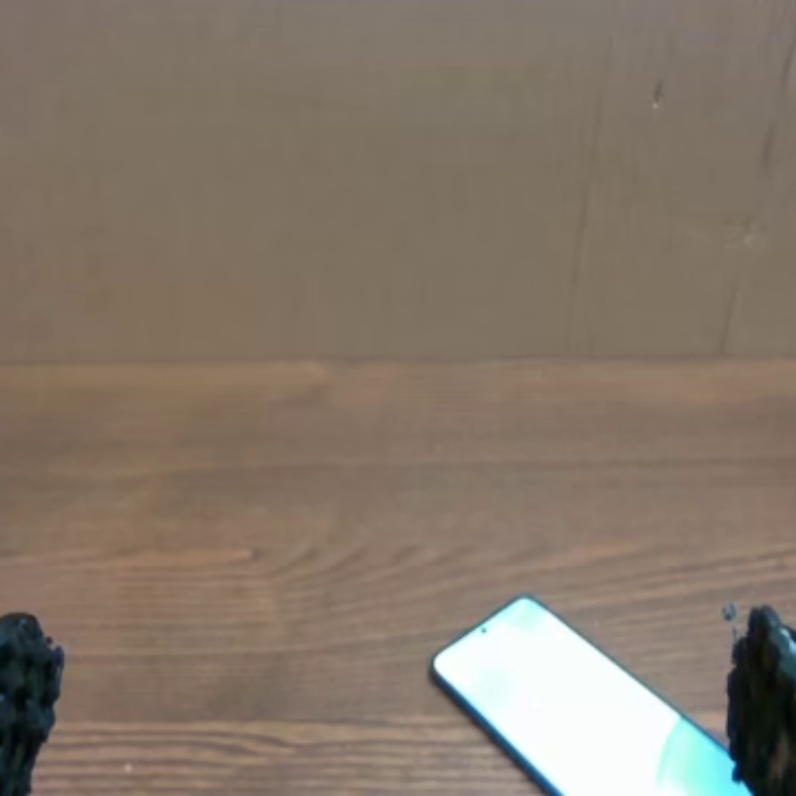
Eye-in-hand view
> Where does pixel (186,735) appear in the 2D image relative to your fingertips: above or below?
below
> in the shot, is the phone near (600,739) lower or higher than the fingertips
lower
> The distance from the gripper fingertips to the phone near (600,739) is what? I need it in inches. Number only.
11.0
